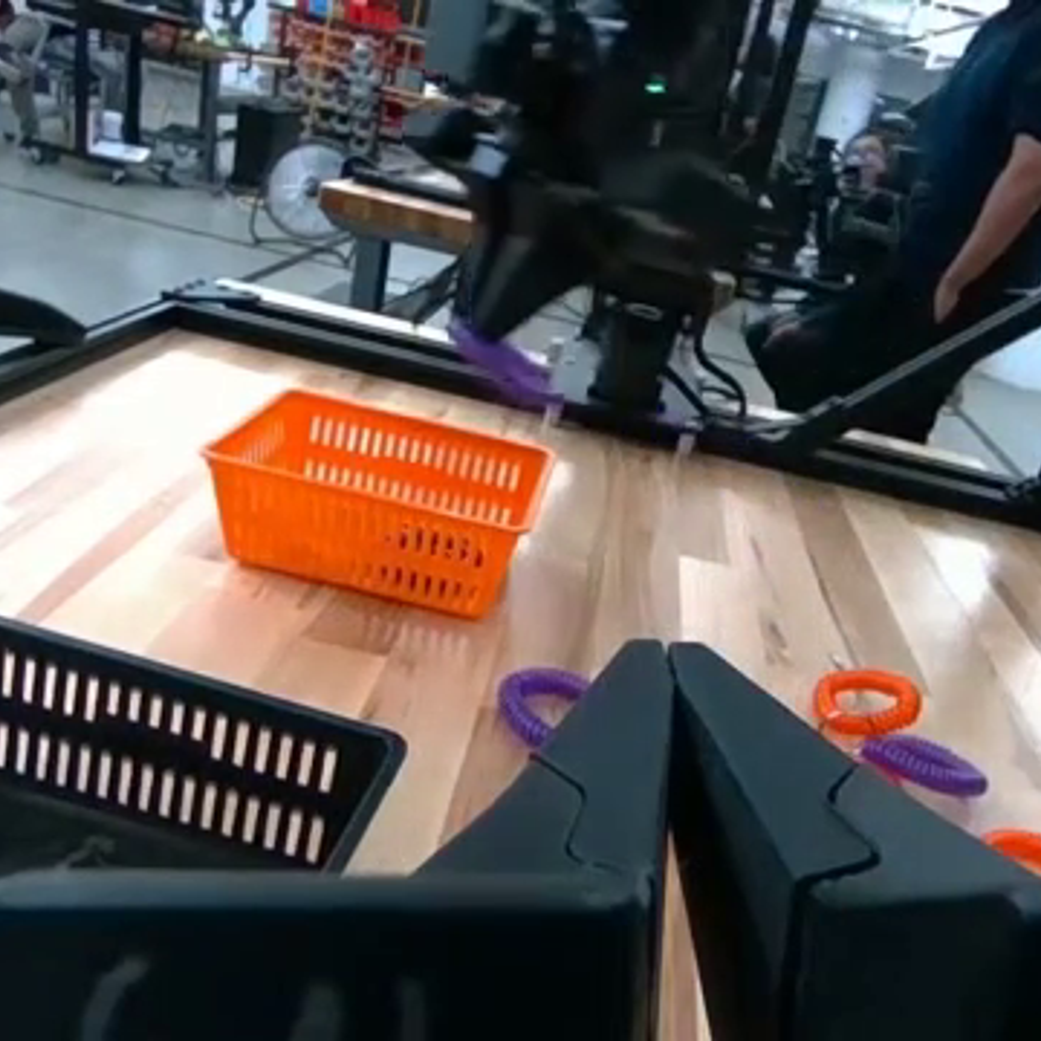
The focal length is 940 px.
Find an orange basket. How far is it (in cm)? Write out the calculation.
Location: (377, 501)
Edge pixels: (209, 461), (518, 536)
Size in the image = sqrt((518 - 209)^2 + (536 - 461)^2) = 318 px
Actual size ≈ 14.2 cm
Distance from the camera = focal length * actual size / size in the image = 940 * 14.2 / 318 = 42.0 cm
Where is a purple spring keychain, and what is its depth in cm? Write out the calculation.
Location: (906, 753)
Edge pixels: (867, 743), (987, 785)
Size in the image = sqrt((987 - 867)^2 + (785 - 743)^2) = 127 px
Actual size ≈ 5.1 cm
Distance from the camera = focal length * actual size / size in the image = 940 * 5.1 / 127 = 37.7 cm
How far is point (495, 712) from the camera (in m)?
0.388
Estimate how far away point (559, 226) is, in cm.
41.1
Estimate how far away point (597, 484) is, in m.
0.648
